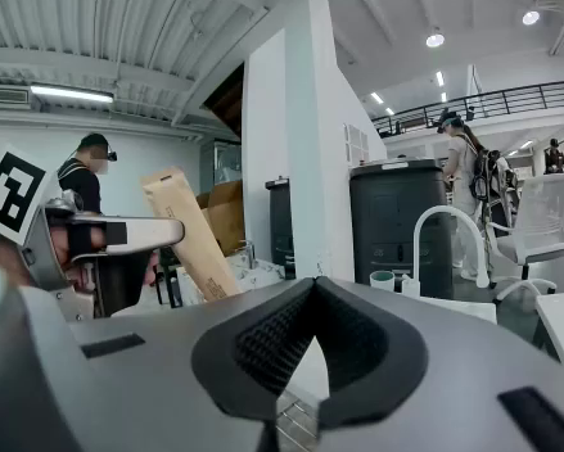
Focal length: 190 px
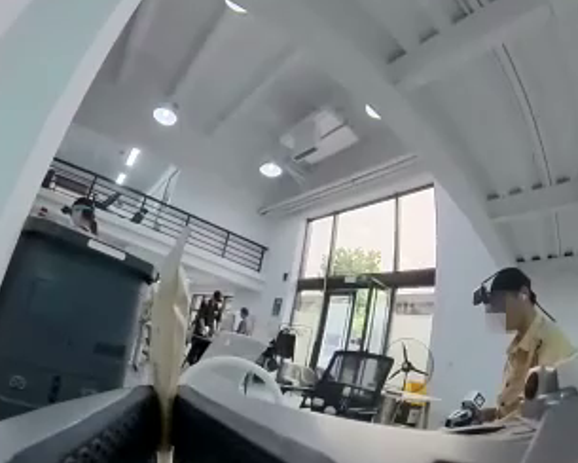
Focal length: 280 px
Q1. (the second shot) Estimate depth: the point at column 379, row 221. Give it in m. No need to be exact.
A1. 6.2

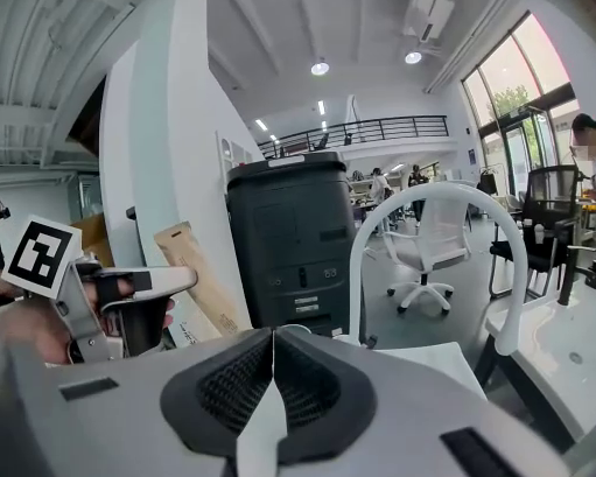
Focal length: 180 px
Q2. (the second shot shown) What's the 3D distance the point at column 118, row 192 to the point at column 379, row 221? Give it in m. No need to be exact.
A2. 5.5

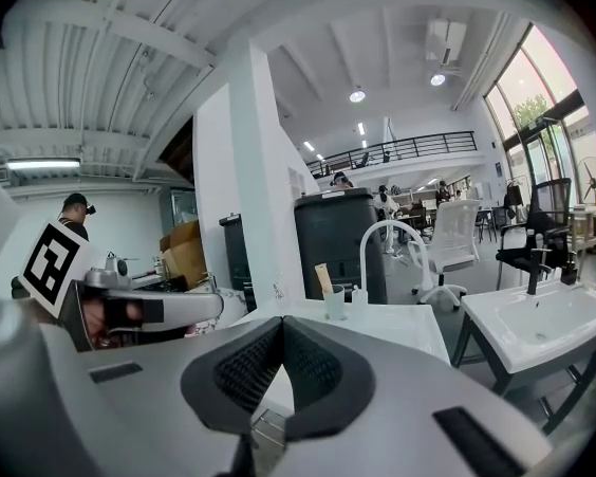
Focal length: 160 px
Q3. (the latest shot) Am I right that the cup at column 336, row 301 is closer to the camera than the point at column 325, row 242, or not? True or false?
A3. true

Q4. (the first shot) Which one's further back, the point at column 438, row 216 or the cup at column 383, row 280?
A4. point at column 438, row 216

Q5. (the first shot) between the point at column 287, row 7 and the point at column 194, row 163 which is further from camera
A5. point at column 194, row 163

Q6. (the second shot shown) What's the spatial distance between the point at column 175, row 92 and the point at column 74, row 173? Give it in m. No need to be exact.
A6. 2.8

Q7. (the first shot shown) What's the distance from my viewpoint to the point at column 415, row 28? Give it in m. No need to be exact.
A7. 2.6

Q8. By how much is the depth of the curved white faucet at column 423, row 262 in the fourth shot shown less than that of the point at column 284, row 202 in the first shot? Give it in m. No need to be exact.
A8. 1.1

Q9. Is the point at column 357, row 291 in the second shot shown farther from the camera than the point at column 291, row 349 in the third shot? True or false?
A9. true

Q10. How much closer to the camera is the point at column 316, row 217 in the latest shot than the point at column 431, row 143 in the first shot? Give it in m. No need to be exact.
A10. 2.8

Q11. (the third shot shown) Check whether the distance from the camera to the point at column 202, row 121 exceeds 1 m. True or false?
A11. false

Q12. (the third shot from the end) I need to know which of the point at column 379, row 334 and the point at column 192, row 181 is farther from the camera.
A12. point at column 192, row 181

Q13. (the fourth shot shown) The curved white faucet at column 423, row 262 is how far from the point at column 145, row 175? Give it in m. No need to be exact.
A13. 3.8

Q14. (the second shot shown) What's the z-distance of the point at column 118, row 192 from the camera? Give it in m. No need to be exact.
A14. 5.3

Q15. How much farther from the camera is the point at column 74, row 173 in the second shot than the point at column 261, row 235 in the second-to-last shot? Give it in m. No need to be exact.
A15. 4.1

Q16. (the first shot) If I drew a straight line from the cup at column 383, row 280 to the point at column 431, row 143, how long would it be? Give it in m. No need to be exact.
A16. 5.2

